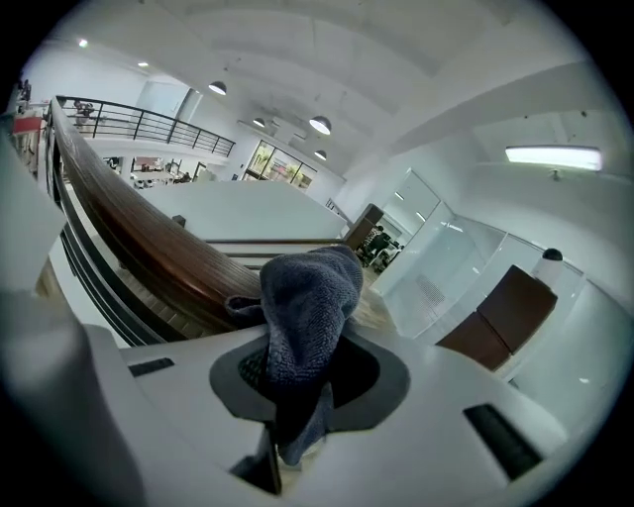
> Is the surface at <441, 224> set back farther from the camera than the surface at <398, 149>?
Yes
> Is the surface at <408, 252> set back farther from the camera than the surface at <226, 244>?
Yes
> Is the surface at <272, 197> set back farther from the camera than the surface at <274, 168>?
No
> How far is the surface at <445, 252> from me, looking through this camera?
Roughly 7.2 ft.
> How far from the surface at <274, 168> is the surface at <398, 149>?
20.2 ft or so.
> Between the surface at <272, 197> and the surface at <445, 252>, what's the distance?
Looks like 9.5 ft.
